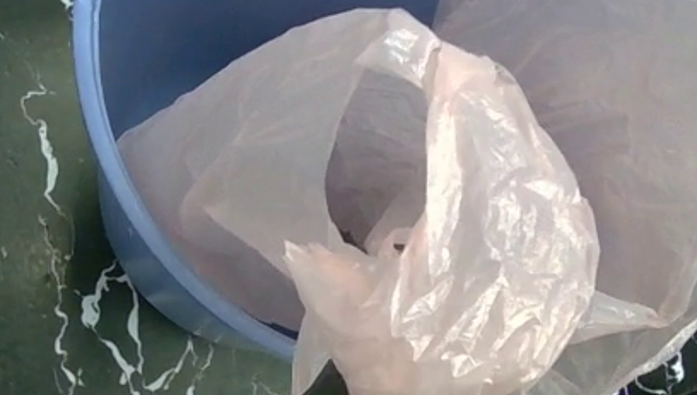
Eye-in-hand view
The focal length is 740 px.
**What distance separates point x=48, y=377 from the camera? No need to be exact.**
The depth is 47 cm.

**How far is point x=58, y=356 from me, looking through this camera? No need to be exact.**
About 47 cm.

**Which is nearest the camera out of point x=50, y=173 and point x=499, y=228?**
Point x=499, y=228, I think.

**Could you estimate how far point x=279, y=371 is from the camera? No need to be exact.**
The camera is 52 cm from point x=279, y=371.

